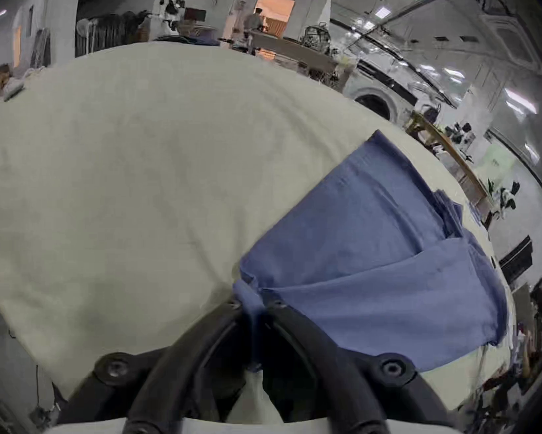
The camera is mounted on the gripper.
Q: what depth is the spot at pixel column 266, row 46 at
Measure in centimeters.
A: 114.2 centimeters
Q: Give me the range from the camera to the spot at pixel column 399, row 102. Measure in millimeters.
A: 1101 millimeters
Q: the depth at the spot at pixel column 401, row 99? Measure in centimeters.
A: 108.0 centimeters
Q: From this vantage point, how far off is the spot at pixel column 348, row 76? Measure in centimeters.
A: 111.5 centimeters
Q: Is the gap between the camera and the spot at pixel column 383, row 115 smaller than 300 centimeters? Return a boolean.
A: true
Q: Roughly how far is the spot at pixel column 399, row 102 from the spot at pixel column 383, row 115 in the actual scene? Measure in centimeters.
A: 19.3 centimeters
